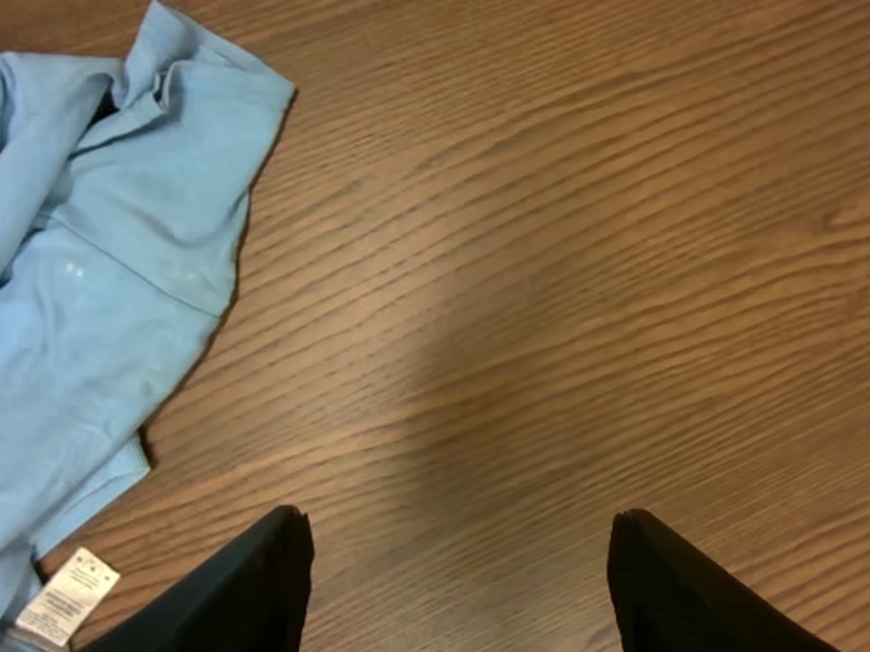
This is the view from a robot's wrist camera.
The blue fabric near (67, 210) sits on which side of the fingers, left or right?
Left, as far as I can tell.
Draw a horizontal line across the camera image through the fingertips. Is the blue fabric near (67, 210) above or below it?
In the camera image, the blue fabric near (67, 210) is above the fingertips.
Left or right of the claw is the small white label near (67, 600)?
Looks like left.
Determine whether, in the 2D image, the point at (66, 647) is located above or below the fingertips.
In the 2D image, the point at (66, 647) is below the fingertips.
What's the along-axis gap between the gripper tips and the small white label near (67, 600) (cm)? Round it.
Around 15 centimeters forward.
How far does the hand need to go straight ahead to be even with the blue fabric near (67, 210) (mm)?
Estimated 223 millimeters.
